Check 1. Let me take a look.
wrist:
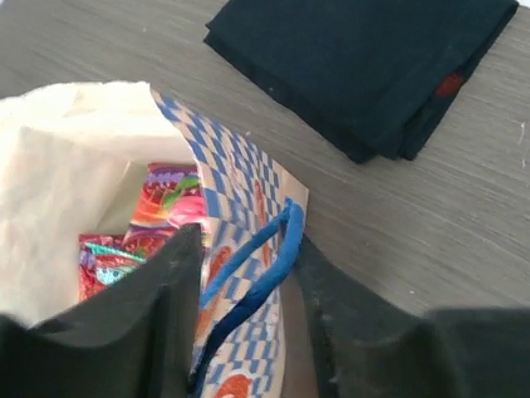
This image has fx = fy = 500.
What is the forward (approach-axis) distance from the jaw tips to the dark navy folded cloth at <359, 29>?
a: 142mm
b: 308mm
b
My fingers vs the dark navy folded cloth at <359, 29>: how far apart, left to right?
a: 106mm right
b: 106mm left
a
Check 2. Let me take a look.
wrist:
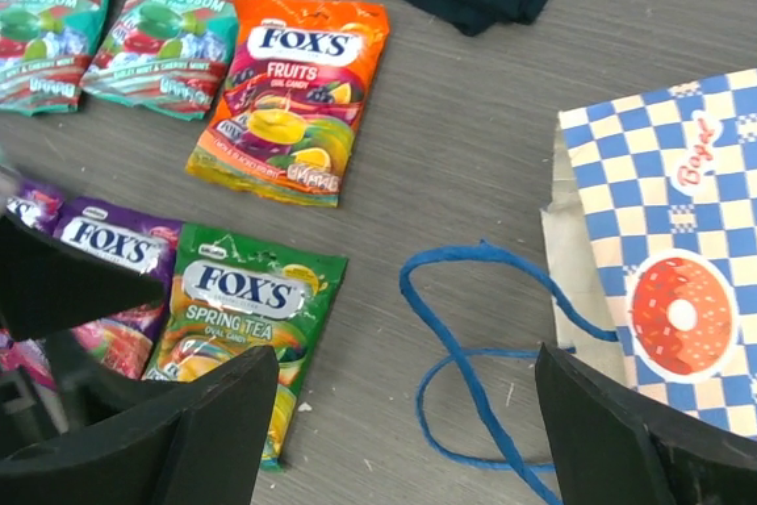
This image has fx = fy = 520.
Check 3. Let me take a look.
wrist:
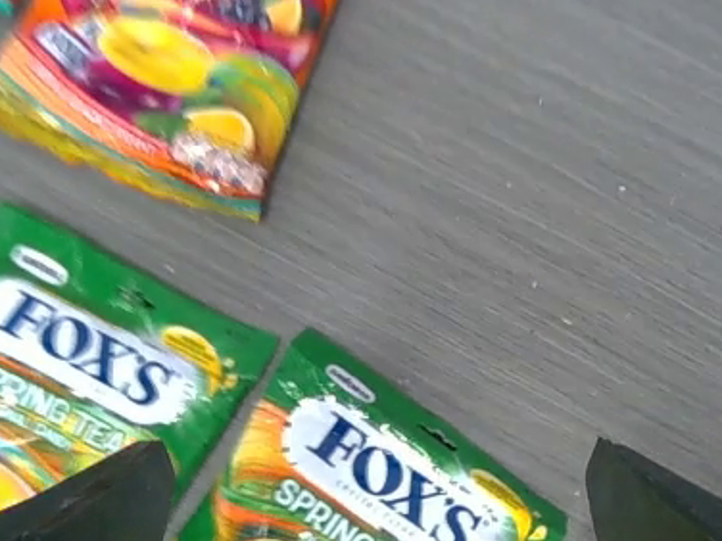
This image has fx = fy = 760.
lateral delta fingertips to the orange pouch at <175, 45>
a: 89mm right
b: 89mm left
b
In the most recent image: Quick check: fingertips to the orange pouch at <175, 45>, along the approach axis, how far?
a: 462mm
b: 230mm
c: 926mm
b
